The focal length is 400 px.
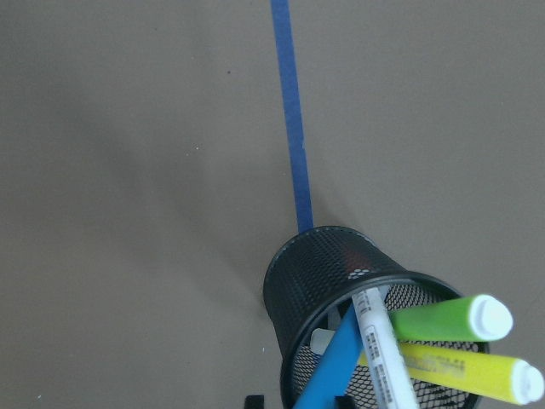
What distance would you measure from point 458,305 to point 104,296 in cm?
19.5

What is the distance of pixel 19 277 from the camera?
23.1cm

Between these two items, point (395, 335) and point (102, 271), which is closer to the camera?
point (395, 335)

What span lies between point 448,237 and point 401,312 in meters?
0.103

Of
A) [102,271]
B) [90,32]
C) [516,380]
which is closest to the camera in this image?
[516,380]

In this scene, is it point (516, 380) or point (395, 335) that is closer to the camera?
point (516, 380)

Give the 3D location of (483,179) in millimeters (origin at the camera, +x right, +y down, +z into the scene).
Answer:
(136, -17, 254)

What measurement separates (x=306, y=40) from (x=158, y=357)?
8.38 inches

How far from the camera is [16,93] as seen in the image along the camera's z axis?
0.699ft

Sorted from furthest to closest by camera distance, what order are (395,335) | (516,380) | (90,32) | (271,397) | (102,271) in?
(271,397) → (102,271) → (90,32) → (395,335) → (516,380)

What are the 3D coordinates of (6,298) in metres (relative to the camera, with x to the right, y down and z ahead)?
(-0.157, 0.055, 0.232)

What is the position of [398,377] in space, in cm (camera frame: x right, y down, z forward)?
(4.7, 6.5, 14.9)

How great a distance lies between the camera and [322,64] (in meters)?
0.230

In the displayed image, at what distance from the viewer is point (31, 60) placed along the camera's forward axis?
21.1cm

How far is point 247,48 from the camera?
22.3cm

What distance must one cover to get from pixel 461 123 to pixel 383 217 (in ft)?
0.248

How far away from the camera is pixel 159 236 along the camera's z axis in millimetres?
236

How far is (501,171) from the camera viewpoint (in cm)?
25.5

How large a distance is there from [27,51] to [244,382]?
234mm

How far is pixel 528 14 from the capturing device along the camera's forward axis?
239 millimetres

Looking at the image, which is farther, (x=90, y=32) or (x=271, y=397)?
(x=271, y=397)

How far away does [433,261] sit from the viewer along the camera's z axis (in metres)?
0.261

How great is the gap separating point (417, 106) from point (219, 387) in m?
0.219
